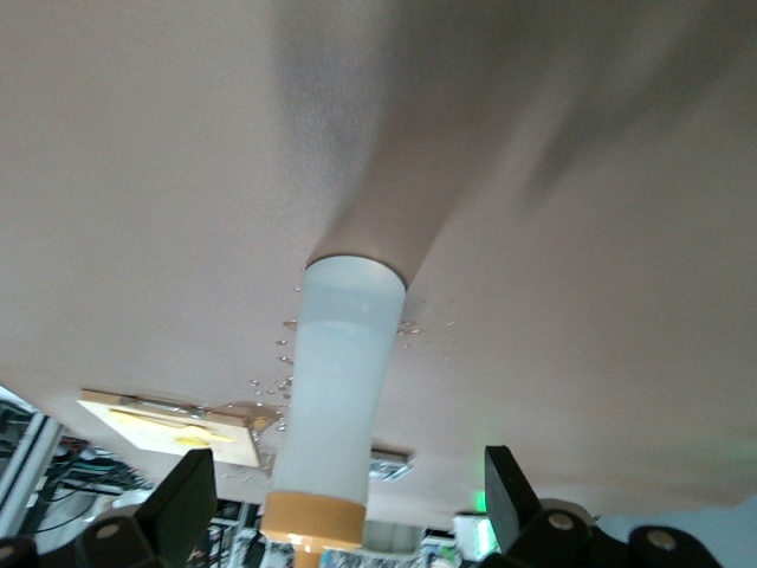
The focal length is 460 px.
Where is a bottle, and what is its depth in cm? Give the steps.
Pixel: (340, 391)
Endpoints: (290, 405), (374, 420)
Apparent span = √((374 - 290)² + (420 - 405)²) = 85 px
True span ≈ 4.9 cm
Distance = focal length · true span / apparent span = 460 · 4.9 / 85 = 26.5 cm
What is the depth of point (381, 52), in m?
0.174
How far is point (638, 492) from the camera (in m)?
0.826
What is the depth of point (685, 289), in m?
0.280
